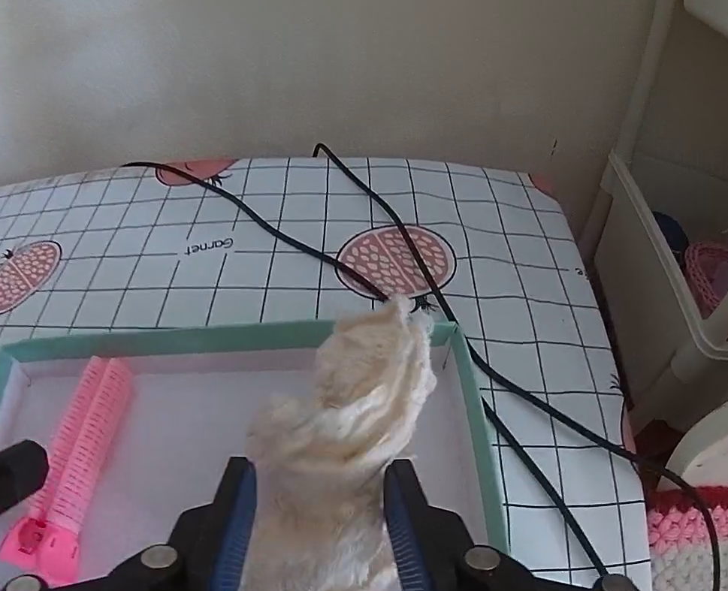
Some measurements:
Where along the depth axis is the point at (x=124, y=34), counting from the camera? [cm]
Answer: 31.9 cm
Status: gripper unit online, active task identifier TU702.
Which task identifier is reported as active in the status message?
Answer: The active task identifier is TU702.
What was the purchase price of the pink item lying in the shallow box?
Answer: The price of the pink item cannot be determined from the photo.
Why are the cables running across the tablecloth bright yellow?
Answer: They are black, not yellow.
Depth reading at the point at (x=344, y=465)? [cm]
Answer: 11.3 cm
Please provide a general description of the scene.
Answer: A gripper holds a soft, cream-coloured piece of material above a shallow tray that also contains a pink item. The tray rests on a surface covered with a grid and fruit pattern, across which cables run. A plain wall stands behind it, and pale shelving or storage is visible at the right.
